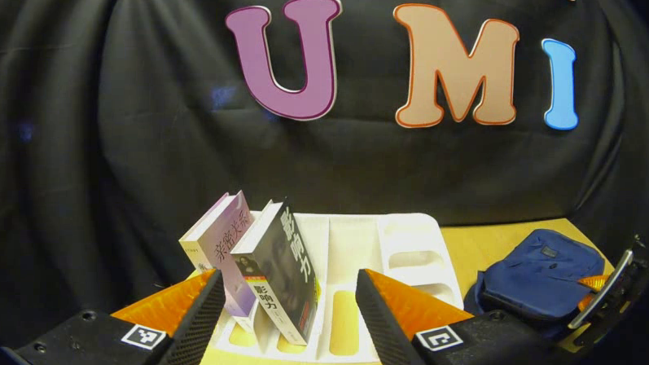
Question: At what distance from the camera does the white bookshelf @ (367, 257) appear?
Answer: 17.7in.

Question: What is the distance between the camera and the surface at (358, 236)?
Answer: 16.9in.

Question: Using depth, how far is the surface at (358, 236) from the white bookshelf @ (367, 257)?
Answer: 2.2in.

